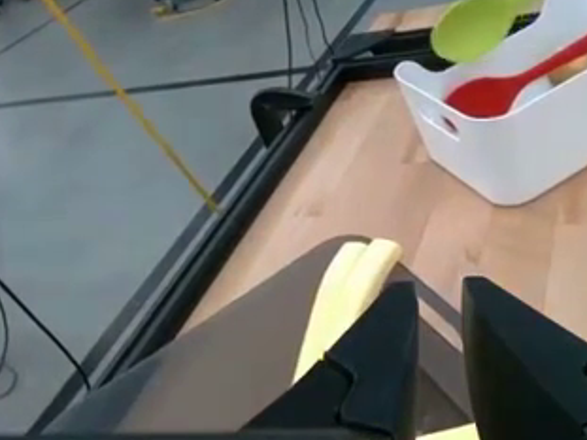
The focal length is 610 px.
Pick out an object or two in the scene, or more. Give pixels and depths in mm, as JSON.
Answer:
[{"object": "red spoon", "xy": [559, 51], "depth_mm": 461}, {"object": "pale yellow utensil", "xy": [340, 301], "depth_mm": 305}]

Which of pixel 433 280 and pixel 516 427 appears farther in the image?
pixel 433 280

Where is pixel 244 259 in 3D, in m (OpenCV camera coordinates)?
(-0.037, 0.031, 0.497)

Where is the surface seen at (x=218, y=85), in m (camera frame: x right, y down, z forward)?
(-0.375, -0.689, 3.183)

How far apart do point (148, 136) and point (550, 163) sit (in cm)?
276.6

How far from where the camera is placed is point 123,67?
3.947m

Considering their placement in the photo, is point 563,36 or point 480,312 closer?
point 480,312

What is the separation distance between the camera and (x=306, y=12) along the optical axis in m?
3.595

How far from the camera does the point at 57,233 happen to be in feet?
8.466

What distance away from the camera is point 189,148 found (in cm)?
275.6

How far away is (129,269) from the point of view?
2189mm

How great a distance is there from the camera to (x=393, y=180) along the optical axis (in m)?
0.503

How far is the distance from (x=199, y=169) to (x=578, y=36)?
7.167ft

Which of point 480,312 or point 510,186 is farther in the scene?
point 510,186

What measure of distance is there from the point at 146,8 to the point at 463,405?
16.573ft

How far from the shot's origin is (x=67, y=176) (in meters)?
2.982

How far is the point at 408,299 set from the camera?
0.309 feet

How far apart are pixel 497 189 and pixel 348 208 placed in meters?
0.126
